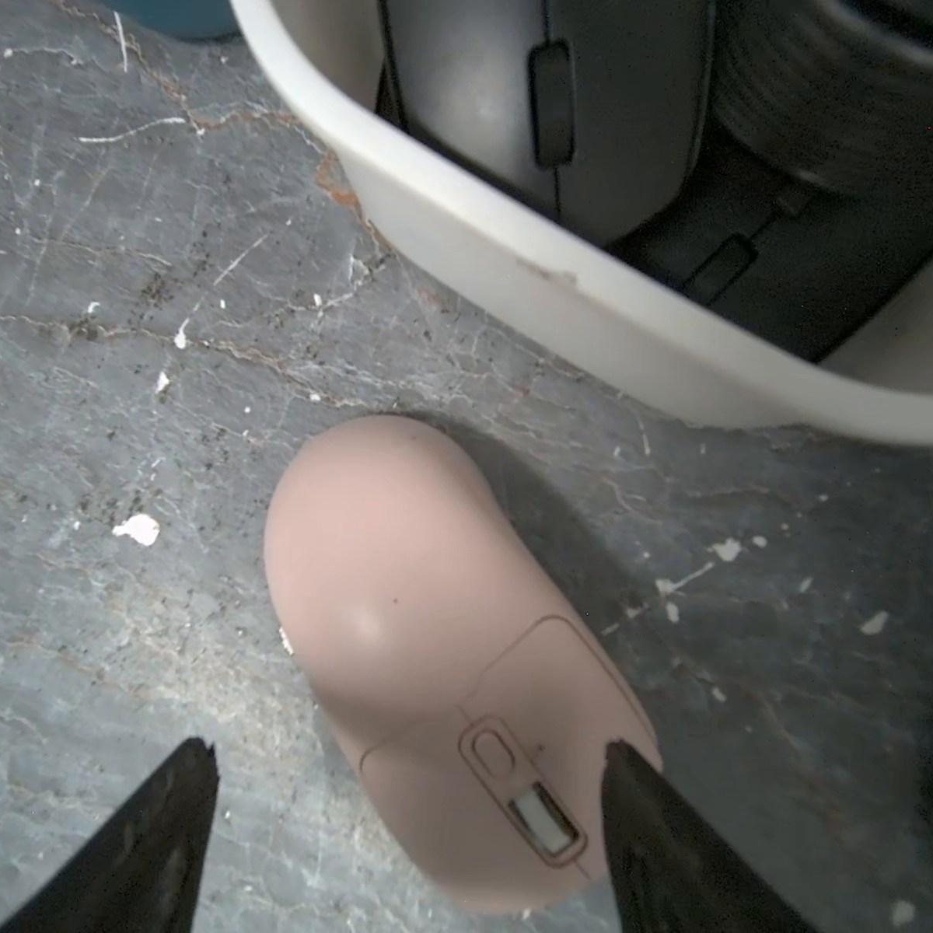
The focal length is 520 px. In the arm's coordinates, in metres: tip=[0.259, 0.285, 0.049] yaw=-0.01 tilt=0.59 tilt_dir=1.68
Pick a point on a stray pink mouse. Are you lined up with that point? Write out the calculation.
Stray pink mouse: pixel (406, 629)
Going straight down, the gripper lands at: (418, 750)
Offset right in the image: about -0.003 m
Offset up in the image: about 0.021 m
Image right, in the arm's axes = (cos(yaw), sin(yaw)) = (cos(-0.01), sin(-0.01)) = (1.000, -0.010)
Image up, in the arm's axes = (-sin(yaw), cos(yaw)) = (0.010, 1.000)
Move = offset right * image right + offset up * image up = -0.003 * (1.000, -0.010) + 0.021 * (0.010, 1.000) = (-0.003, 0.021) m
New position = tip + move = (0.259, 0.285) + (-0.003, 0.021) = (0.256, 0.306) m
Length of the move = sqrt((-0.003)^2 + 0.021^2) = 0.021 m
Lined up (within 0.02 m)? 0.021 >= 0.02, so no
